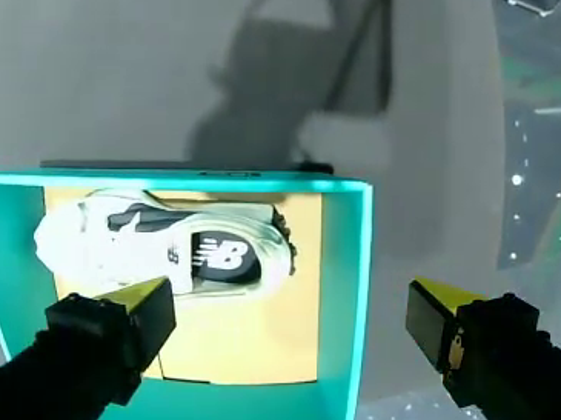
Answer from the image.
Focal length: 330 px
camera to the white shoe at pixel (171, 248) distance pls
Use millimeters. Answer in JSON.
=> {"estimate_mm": 273}
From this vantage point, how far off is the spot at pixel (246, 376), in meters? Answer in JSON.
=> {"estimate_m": 0.400}
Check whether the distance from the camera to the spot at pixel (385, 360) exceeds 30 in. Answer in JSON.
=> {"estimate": false}
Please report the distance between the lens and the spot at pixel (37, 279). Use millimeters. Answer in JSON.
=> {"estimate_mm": 320}
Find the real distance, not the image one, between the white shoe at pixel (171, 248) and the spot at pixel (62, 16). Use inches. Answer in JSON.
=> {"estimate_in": 13.9}
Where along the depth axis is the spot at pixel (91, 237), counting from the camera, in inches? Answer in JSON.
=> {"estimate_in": 11.1}
